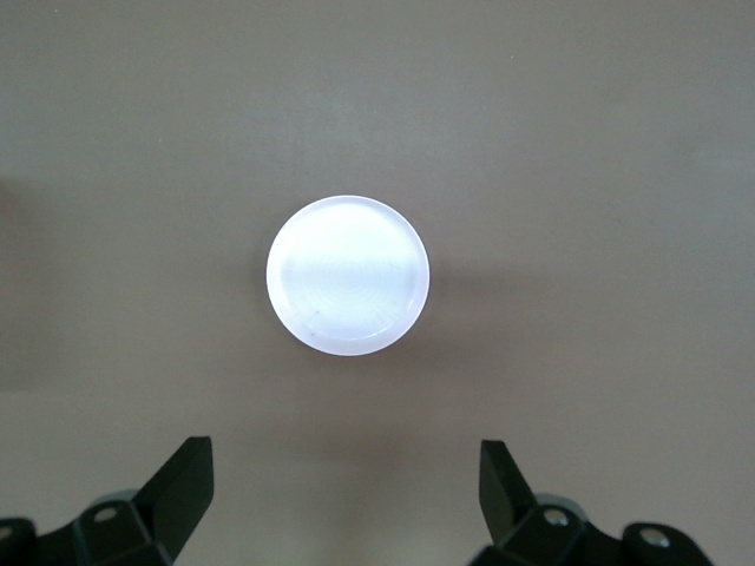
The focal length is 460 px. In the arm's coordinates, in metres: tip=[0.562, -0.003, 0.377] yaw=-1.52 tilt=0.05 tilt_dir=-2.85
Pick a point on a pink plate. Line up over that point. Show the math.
Pink plate: pixel (347, 274)
Going straight down, the gripper lands at: (364, 284)
Error right in the image ≈ -0.018 m
Error up in the image ≈ 0.012 m
Image right, in the arm's axes = (cos(yaw), sin(yaw)) = (cos(-1.52), sin(-1.52)) = (0.051, -0.999)
Image up, in the arm's axes = (-sin(yaw), cos(yaw)) = (0.999, 0.051)
Move = error right × image right + error up × image up = -0.018 × (0.051, -0.999) + 0.012 × (0.999, 0.051) = (0.011, 0.019) m
Goal = tip + move = (0.562, -0.003) + (0.011, 0.019) = (0.573, 0.016) m
Length of the move = √(0.011² + 0.019²) = 0.022 m
Already lined up (within 0.02 m)? 0.022 ≥ 0.02, so no
